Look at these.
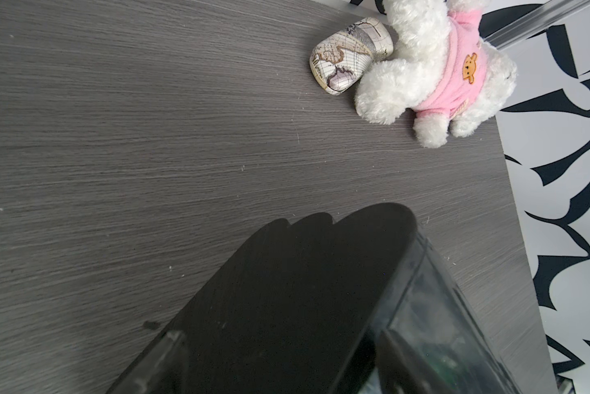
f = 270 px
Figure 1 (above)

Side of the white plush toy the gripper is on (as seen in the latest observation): left
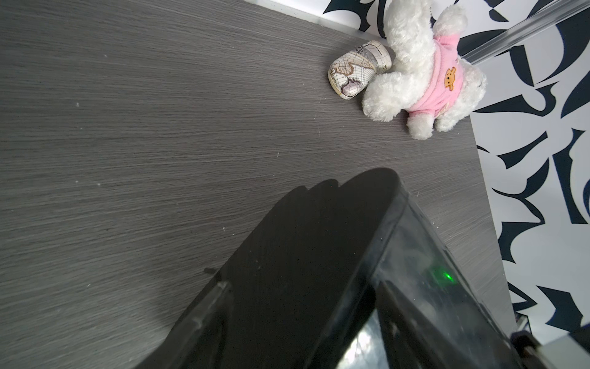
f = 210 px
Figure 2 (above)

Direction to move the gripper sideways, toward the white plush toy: right.
